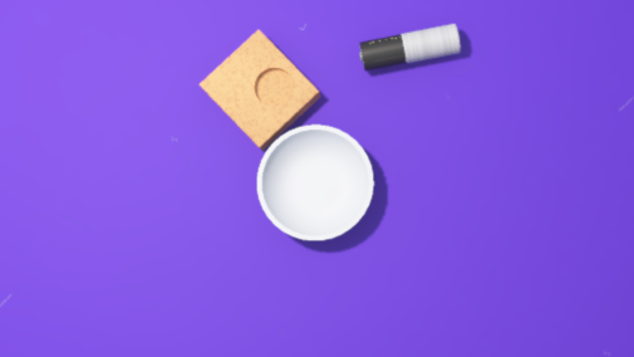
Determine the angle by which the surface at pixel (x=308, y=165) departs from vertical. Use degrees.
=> 88°
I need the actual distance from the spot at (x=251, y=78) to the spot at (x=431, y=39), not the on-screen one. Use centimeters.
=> 13 centimeters
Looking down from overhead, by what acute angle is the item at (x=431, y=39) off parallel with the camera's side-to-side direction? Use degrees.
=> 11°
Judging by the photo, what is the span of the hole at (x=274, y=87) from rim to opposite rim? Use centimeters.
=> 3 centimeters
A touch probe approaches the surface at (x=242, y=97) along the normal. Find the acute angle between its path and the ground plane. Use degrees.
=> 90°
